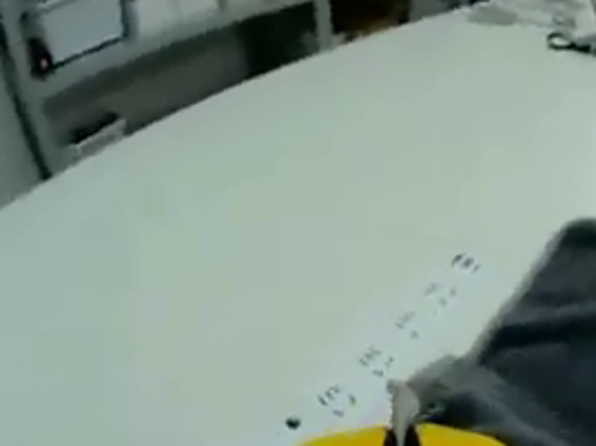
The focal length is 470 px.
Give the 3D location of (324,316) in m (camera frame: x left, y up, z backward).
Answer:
(-0.020, -0.072, -0.362)

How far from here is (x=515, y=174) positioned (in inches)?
18.92

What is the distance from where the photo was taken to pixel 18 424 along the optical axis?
0.312 meters

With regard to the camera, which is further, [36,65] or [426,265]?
[36,65]

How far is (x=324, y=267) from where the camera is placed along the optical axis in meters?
0.411

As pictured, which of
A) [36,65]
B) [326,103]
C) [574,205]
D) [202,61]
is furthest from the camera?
[202,61]

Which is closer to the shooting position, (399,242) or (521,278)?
(521,278)

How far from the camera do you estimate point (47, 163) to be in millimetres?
1677

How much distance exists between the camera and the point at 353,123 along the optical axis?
64.7cm

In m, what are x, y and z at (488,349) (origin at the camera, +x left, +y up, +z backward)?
(-0.131, -0.090, -0.302)

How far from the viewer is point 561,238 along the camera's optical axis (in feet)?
1.222

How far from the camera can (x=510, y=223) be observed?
0.413 metres

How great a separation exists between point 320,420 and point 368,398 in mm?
36

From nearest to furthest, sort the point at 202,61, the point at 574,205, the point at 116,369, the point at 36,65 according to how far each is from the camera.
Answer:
the point at 116,369 < the point at 574,205 < the point at 36,65 < the point at 202,61

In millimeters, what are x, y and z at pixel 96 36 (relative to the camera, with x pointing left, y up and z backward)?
(943, 812, -1867)

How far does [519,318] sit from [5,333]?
47.7 centimetres

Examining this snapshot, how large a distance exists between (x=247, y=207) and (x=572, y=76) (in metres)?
0.629

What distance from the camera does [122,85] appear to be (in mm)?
2356

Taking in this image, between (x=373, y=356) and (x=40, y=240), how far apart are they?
44.3 cm

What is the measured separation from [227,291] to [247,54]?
8.916 ft

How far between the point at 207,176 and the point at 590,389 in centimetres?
48.2

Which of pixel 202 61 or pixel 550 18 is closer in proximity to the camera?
pixel 550 18

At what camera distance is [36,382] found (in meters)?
0.348
